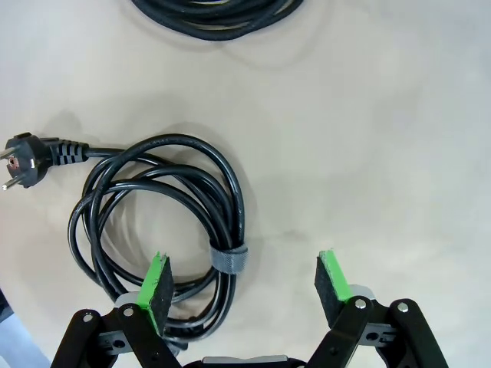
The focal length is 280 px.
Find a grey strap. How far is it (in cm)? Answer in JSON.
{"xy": [231, 260], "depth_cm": 14.8}
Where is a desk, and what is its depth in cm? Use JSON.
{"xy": [368, 153], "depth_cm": 15.2}
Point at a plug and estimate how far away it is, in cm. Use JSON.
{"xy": [27, 157], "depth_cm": 13.4}
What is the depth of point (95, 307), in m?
0.193
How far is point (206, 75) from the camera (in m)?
0.146
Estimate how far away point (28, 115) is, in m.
0.156
